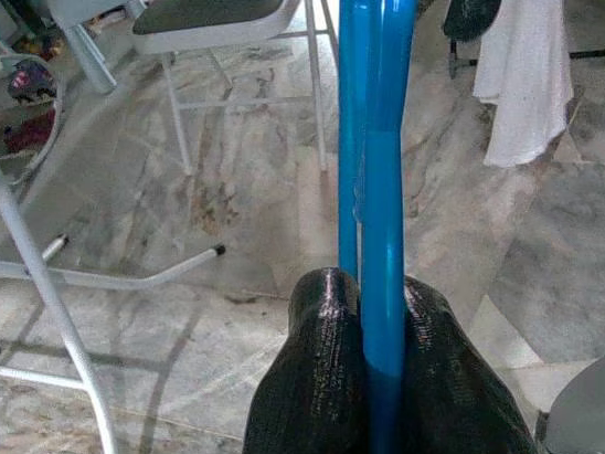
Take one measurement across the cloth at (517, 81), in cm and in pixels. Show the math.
Actual size: about 18.7 cm
Opposite edges: (474, 86), (569, 76)
Size in pixels = sqrt((569 - 474)^2 + (86 - 76)^2) = 96 px
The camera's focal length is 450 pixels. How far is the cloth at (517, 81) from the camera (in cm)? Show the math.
Distance from the camera = focal length * actual size / size in pixels = 450 * 18.7 / 96 = 87.7 cm
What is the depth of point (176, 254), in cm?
109.6
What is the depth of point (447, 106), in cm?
124.9
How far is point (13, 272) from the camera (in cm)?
69.1
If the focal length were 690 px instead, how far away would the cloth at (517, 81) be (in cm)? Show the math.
Distance from the camera = focal length * actual size / size in pixels = 690 * 18.7 / 96 = 134.4 cm
